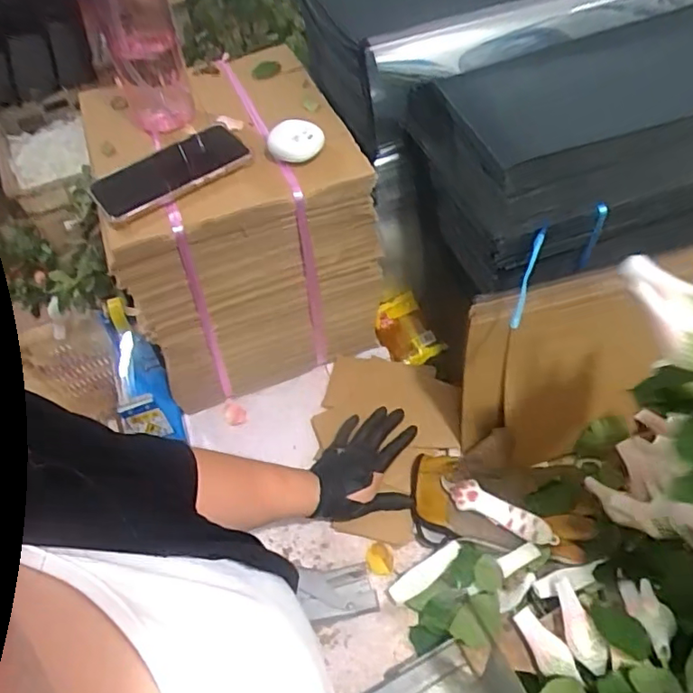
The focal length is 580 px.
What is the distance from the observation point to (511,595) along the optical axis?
1.922 ft

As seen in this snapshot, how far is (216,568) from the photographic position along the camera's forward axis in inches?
12.40

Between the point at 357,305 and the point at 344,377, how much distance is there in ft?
0.354

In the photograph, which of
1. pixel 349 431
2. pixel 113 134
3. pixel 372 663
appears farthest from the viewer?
pixel 349 431

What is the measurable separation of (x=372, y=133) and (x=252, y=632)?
0.537 m

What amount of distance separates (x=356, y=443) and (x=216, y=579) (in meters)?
0.408

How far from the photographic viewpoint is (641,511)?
581mm

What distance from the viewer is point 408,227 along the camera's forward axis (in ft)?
2.544

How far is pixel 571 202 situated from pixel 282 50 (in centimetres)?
42.7

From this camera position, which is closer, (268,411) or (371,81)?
(371,81)

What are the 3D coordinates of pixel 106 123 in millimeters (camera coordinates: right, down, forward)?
(-269, -251, 646)

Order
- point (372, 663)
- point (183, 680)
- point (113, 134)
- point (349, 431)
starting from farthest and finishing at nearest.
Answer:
point (349, 431)
point (113, 134)
point (372, 663)
point (183, 680)

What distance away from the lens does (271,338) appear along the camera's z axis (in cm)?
72.0

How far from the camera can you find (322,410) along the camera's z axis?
76.2 cm

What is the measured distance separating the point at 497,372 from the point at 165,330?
36.6 cm

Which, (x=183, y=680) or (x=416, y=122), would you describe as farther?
(x=416, y=122)

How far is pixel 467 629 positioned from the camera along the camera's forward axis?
0.568 metres

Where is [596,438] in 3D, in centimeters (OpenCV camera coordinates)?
(30.3, 11.2, 69.6)

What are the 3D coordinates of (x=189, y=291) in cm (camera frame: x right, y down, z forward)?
(-16.7, -5.8, 61.5)

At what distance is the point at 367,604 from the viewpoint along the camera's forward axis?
59.3 centimetres

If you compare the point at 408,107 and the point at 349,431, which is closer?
the point at 408,107

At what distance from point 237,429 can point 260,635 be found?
46.7 cm

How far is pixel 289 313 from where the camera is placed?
698 mm
